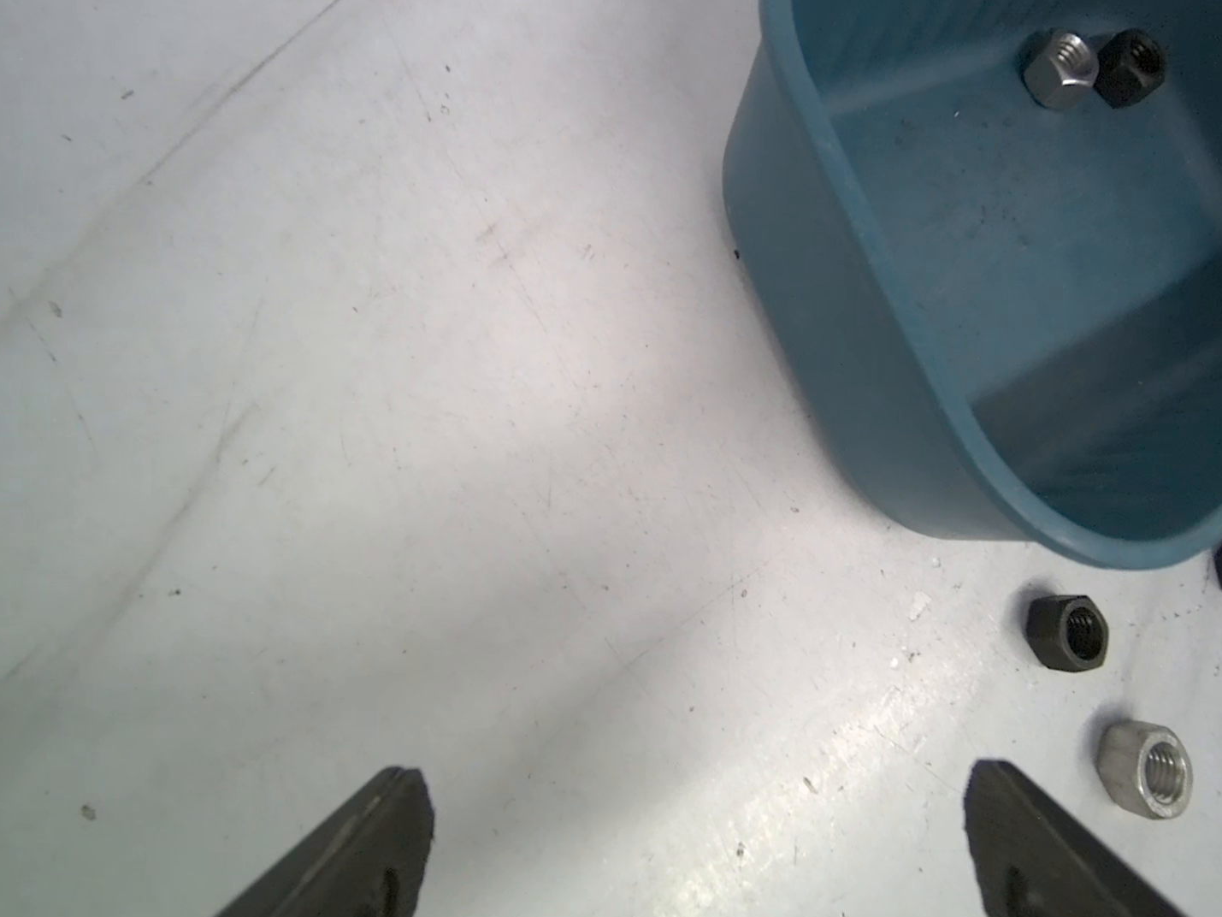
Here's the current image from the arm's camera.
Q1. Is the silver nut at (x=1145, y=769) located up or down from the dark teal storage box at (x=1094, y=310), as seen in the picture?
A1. Down.

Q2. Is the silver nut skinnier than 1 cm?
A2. No.

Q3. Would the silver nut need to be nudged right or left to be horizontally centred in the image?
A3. Left.

